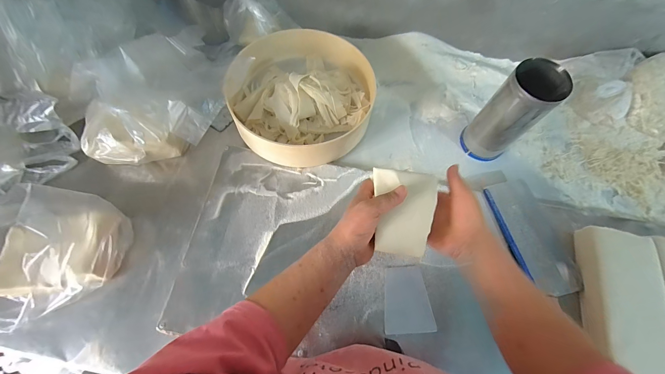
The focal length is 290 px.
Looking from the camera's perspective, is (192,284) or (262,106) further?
(262,106)

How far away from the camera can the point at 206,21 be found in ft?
2.195

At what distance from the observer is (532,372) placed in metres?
0.305

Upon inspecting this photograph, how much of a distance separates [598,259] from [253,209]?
604mm

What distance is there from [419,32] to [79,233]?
2.503 feet

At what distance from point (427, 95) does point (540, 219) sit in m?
0.344

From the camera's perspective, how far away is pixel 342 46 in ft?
2.071

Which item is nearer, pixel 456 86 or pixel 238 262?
pixel 238 262

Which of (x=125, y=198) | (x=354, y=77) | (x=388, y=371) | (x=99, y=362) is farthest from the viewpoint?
(x=354, y=77)

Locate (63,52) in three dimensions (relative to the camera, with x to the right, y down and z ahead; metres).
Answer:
(-0.473, -0.237, 0.515)

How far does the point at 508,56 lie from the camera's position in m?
0.695

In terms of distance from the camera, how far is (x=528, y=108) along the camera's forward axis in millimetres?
467

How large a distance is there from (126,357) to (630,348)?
78.1 centimetres

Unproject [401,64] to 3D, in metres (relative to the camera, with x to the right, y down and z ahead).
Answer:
(0.158, -0.280, 0.670)

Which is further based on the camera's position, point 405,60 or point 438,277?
point 405,60

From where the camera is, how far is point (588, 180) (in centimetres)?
60.1

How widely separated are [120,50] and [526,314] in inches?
30.75

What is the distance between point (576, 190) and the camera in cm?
59.3

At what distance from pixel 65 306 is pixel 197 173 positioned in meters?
0.300

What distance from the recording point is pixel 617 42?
1.972ft

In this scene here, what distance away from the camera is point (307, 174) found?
1.892 ft

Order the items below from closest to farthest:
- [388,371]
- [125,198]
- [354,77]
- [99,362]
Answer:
[388,371]
[99,362]
[125,198]
[354,77]

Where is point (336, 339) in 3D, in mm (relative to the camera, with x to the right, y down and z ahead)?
(7, 248, 473)
